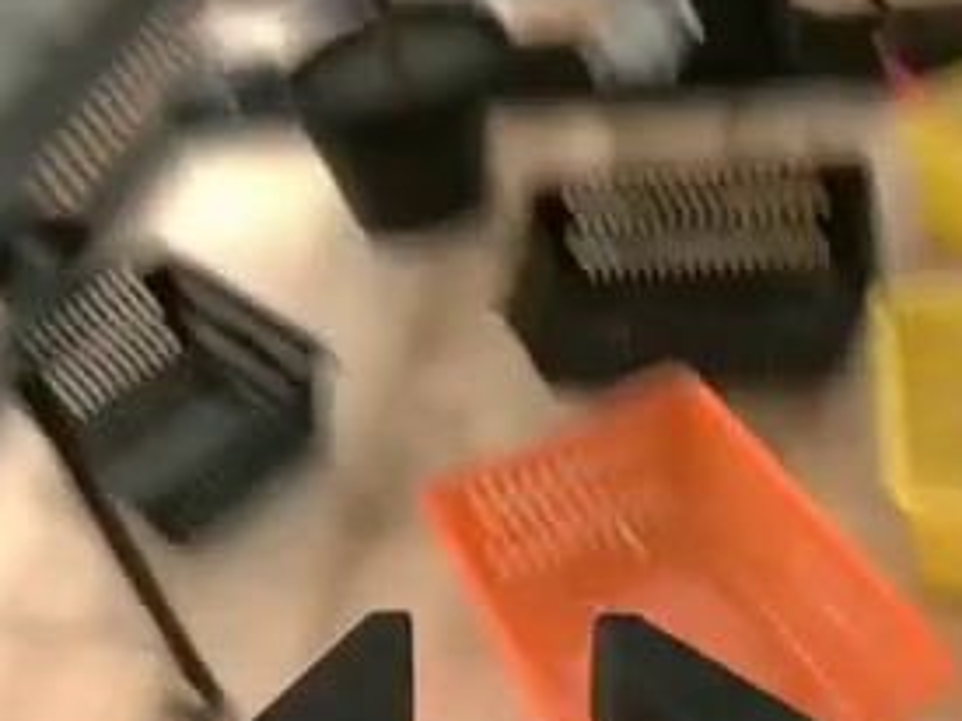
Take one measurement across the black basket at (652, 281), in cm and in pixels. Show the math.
Actual span ~ 14.5 cm
Edge pixels: (519, 273), (872, 273)
Span in pixels = 872 - 519 = 353 px
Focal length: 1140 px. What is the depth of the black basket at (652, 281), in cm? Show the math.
Depth = focal length * actual span / span in pixels = 1140 * 14.5 / 353 = 46.8 cm
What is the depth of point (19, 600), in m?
0.47
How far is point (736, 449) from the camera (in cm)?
39.2
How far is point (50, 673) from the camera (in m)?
0.44
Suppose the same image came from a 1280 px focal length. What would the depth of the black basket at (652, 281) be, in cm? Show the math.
Depth = focal length * actual span / span in pixels = 1280 * 14.5 / 353 = 52.6 cm
